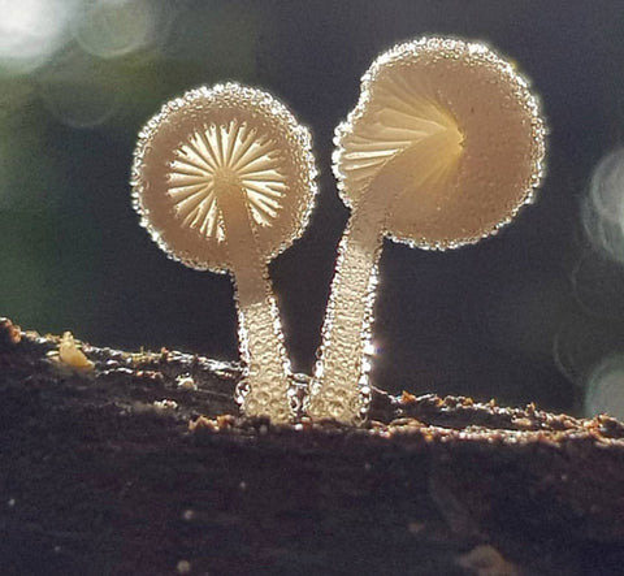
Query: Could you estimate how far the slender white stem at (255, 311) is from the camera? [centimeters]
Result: 4.9
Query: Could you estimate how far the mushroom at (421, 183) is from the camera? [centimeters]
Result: 5.1
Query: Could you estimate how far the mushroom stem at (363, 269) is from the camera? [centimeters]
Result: 4.9
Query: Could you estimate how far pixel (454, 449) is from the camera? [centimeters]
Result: 4.1
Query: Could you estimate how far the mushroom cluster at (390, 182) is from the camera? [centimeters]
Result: 5.0
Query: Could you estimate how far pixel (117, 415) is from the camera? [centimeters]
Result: 4.3
